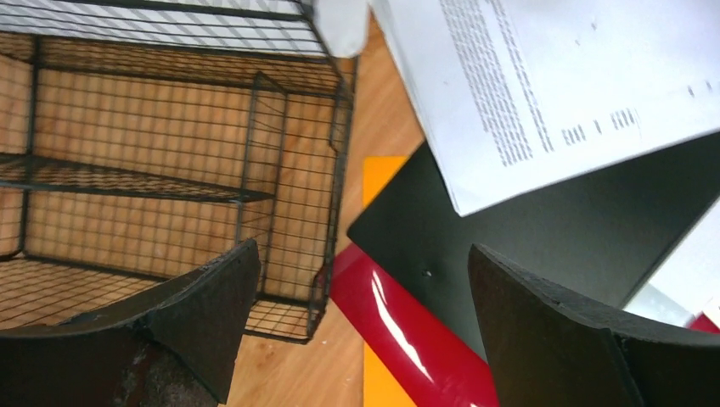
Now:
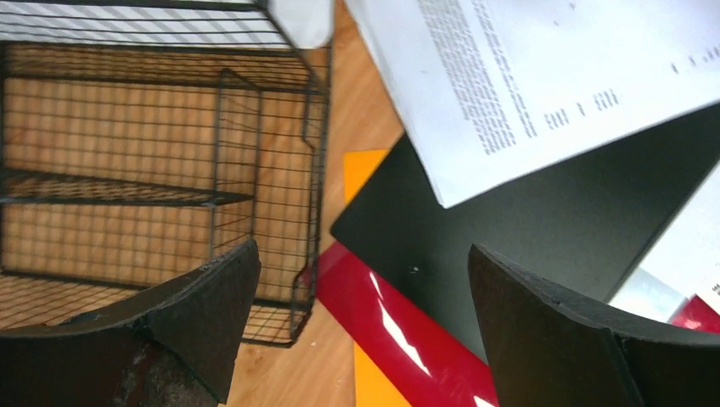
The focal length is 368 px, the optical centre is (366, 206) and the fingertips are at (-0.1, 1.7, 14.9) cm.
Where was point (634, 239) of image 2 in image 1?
[644, 256]
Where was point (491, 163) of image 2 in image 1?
[507, 174]
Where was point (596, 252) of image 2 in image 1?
[607, 266]
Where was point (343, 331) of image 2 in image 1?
[354, 331]
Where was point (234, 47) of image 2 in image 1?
[271, 53]
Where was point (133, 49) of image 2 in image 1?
[171, 49]
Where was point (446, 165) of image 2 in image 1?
[463, 174]
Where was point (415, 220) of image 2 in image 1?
[430, 226]
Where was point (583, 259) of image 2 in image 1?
[594, 272]
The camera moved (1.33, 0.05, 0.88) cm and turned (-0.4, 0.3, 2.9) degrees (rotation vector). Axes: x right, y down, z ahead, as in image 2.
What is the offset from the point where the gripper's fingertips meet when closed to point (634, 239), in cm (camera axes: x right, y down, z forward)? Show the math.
In image 1: (644, 256)
Lens distortion: small
With the camera's turn undone = (644, 256) rotated by (0.4, -0.3, -2.9) degrees = (643, 239)
Disparity in x = 643 - 634 = 9 px, too small to triangulate
Depth by eye ~ 27.0 cm
Right of the camera ~ 19.9 cm
Down from the camera ~ 2.4 cm
Offset = (right, down, depth) - fingertips = (19.9, 2.4, 27.0) - (-0.1, 1.7, 14.9) = (20.0, 0.7, 12.1) cm
If I closed now, would that point be between the fingertips? no
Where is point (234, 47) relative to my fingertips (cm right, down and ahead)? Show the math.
In image 1: (271, 53)
Lens distortion: small
With the camera's turn undone = (271, 53) rotated by (0.4, -0.3, -2.9) degrees = (261, 55)
Disparity in x = 261 - 234 = 27 px
Pixels from centre = 261 - 366 = -105 px
Depth = (focal length * move right - pixels from centre * move ahead) / disparity = (368 * 1.33 - (-105) * 0.88) / 27 = (489.44 - (-92.4)) / 27 = 581.84 / 27 = 21.5 cm
Right of the camera = (x - centre x) * depth / focal length = (234 - 366) * 21.5 / 368 = -7.7 cm
Down from the camera = (y - centre y) * depth / focal length = (47 - 206) * 21.5 / 368 = -9.3 cm
Offset = (right, down, depth) - fingertips = (-7.7, -9.3, 21.5) - (-0.1, 1.7, 14.9) = (-7.6, -11.0, 6.6) cm
If I closed now, would that point be between the fingertips? no
